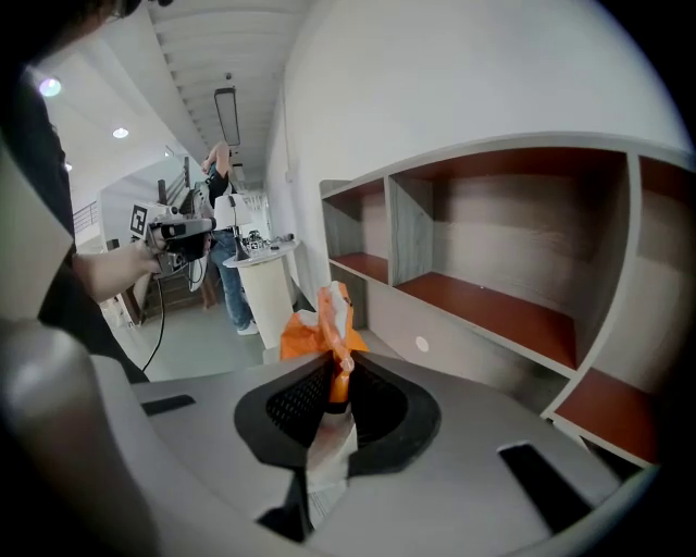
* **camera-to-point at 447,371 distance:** 0.37 meters
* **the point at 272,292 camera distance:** 1.01 meters
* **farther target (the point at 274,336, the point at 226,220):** the point at 274,336
